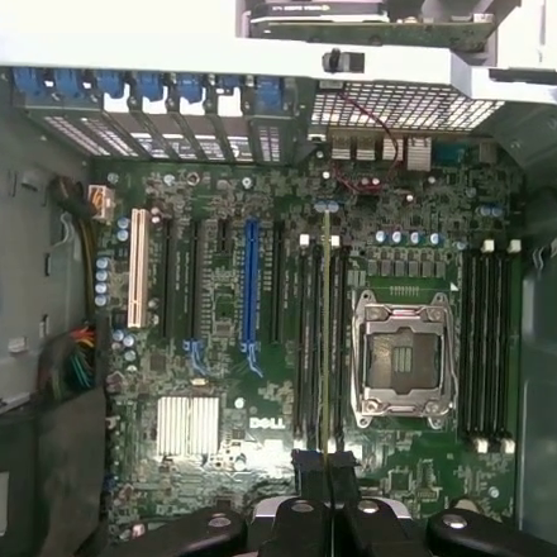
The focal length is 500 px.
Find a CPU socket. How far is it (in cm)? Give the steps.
Position in the image: (404, 376)
Edges: (402, 416), (404, 305)
Apparent size = sqrt((404 - 402)^2 + (416 - 305)^2) = 111 px
Real size ≈ 8.3 cm
Depth = focal length * real size / apparent size = 500 * 8.3 / 111 = 37.4 cm
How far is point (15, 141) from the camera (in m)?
0.27
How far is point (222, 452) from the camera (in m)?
0.37
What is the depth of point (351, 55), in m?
0.23
